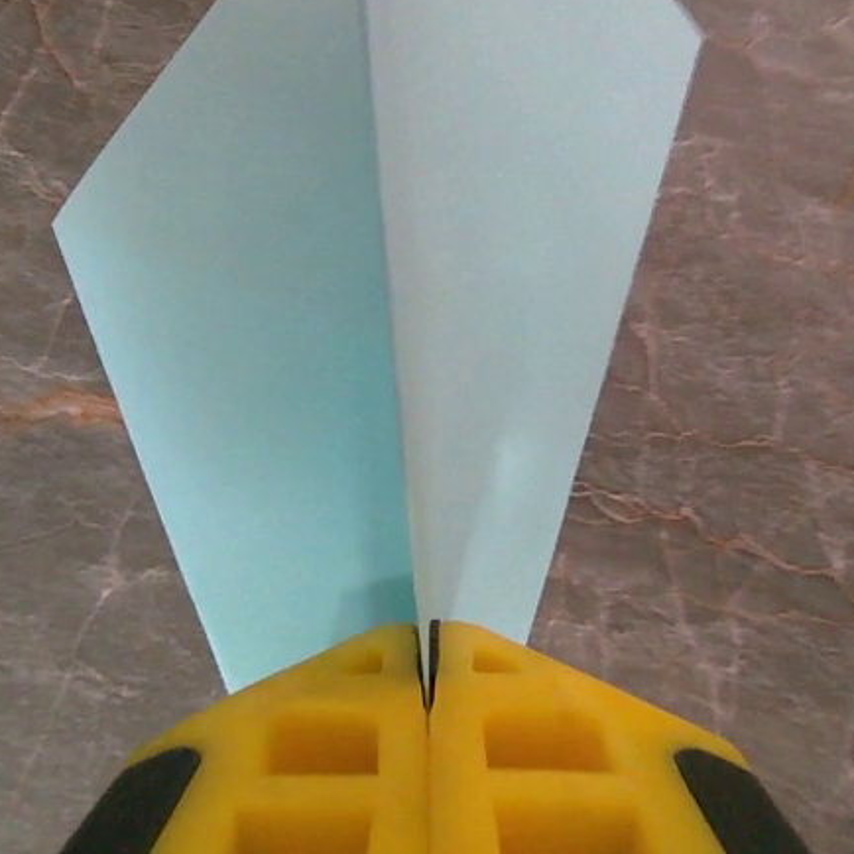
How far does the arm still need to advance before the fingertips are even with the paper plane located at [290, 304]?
0.052 meters
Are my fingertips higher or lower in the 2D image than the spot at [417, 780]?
higher
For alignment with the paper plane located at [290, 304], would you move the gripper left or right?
left
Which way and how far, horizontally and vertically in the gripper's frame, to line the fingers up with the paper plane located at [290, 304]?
0.025 meters to the left, then 0.027 meters up
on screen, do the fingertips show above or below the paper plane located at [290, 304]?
below
